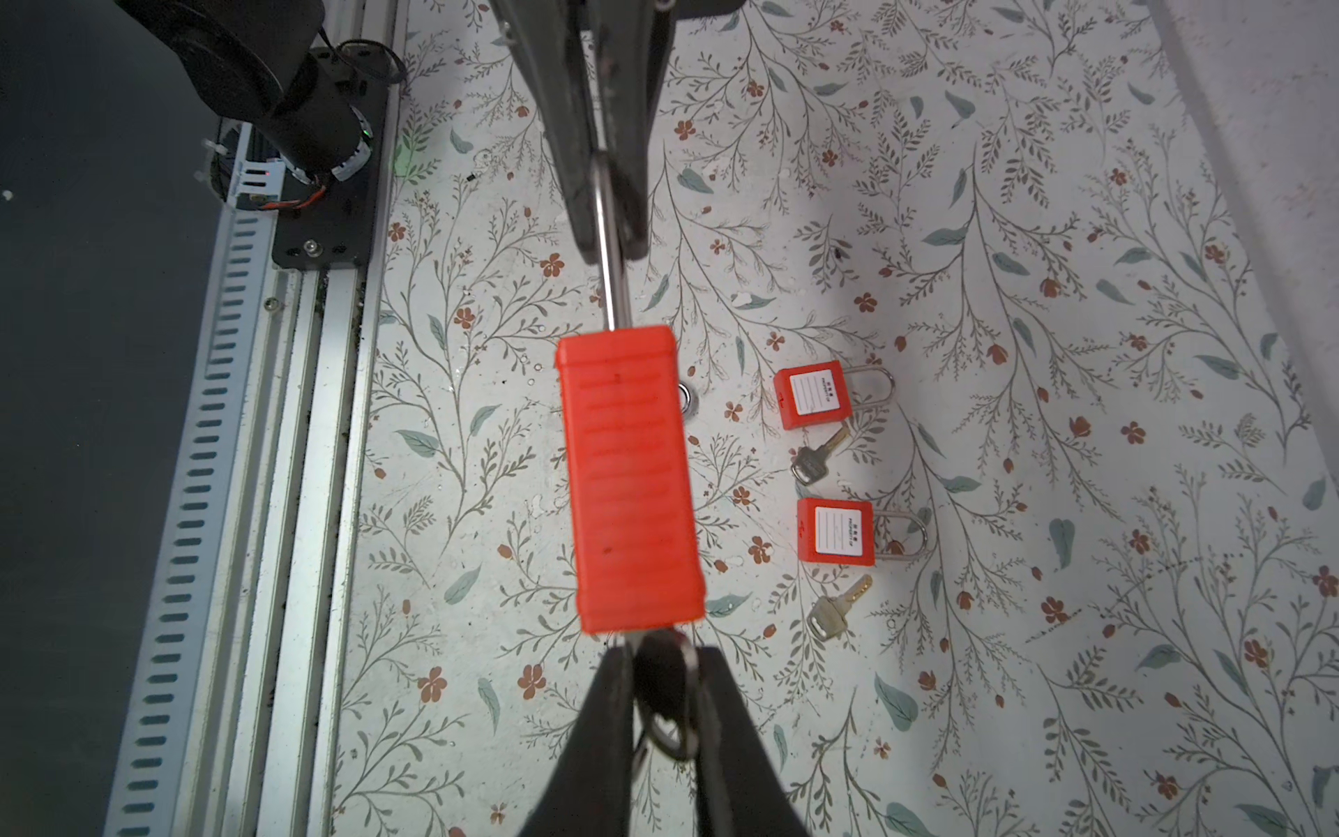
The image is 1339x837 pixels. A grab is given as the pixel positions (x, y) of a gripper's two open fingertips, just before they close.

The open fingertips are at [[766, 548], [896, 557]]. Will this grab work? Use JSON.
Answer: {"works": true}

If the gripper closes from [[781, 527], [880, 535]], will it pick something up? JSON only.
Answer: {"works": true}

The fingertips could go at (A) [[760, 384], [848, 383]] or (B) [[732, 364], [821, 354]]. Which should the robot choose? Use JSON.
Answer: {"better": "A", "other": "misses"}

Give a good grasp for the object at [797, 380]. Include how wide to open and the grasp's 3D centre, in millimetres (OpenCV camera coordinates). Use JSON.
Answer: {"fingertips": [[763, 407], [852, 391]], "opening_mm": 67, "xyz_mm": [105, -4, 344]}

